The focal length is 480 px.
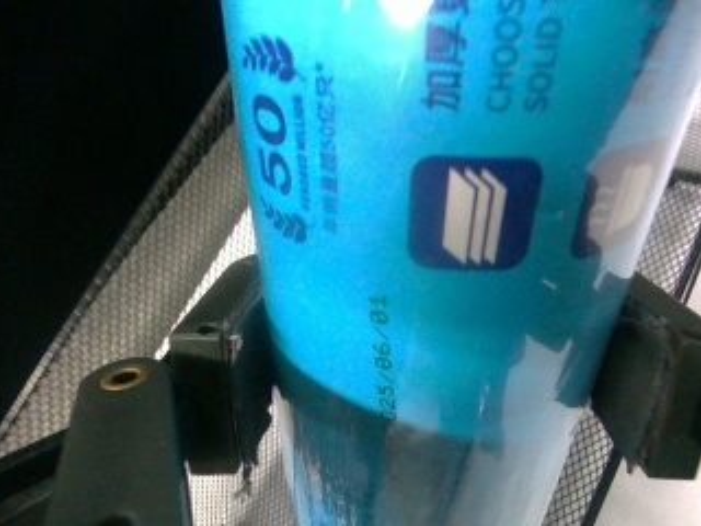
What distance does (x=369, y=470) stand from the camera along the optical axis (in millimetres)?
75

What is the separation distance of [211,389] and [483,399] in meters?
0.04

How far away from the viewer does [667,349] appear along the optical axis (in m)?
0.07

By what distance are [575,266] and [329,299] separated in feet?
0.10

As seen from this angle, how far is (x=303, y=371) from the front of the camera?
0.244 ft

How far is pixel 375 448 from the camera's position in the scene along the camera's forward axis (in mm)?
73

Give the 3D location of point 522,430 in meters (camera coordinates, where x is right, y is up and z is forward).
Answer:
(0.026, -0.026, 0.071)

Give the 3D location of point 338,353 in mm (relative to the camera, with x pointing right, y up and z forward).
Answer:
(-2, -13, 68)

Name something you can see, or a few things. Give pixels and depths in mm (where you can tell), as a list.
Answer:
- tube (461, 220): 54 mm
- basket (154, 239)

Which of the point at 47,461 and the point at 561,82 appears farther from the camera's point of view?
the point at 47,461

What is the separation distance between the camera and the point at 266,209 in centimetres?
6.6

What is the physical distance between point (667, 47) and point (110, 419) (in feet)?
0.25

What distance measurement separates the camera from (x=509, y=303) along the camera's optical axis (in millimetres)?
59

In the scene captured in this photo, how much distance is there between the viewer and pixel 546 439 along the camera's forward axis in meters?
0.08

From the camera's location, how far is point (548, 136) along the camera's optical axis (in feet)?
0.16

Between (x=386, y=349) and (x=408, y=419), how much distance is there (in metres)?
0.01
